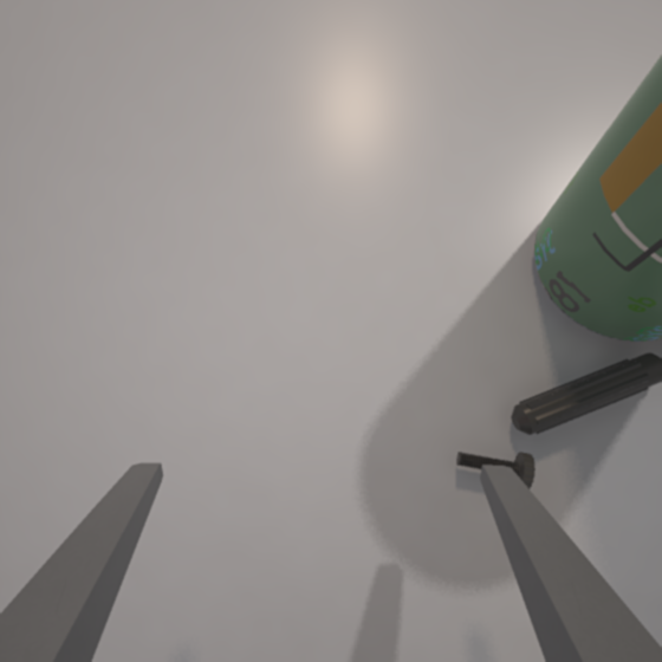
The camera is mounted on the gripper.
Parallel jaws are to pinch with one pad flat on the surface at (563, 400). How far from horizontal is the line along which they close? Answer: 82 degrees
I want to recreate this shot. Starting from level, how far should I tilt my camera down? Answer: 72 degrees
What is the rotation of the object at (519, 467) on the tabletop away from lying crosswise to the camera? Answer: 11 degrees
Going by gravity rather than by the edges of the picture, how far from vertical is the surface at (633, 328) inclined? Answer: 0 degrees
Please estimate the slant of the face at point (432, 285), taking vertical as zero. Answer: 90 degrees
